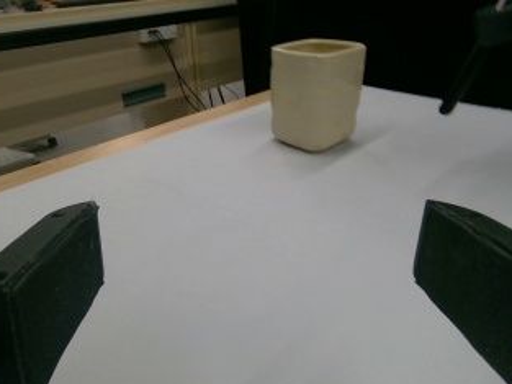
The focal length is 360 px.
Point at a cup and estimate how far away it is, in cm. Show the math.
Position in the image: (318, 90)
Opposite edges: (272, 95), (359, 95)
Size in pixels = 359 - 272 = 87 px
Real size ≈ 9.4 cm
Distance = focal length * real size / size in pixels = 360 * 9.4 / 87 = 38.9 cm
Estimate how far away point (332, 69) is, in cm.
35.0
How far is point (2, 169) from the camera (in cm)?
166.0
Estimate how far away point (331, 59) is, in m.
0.344
